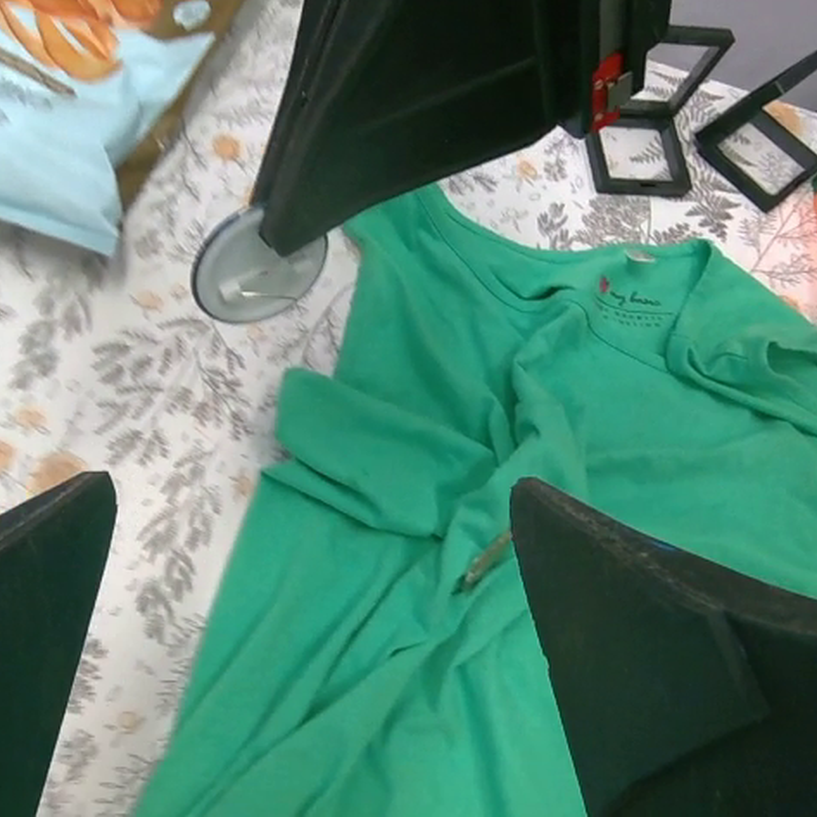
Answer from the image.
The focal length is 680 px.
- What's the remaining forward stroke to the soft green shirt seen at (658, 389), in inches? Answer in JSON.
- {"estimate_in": 7.9}
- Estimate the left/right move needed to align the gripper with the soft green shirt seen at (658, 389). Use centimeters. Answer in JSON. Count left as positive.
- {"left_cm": -21.7}
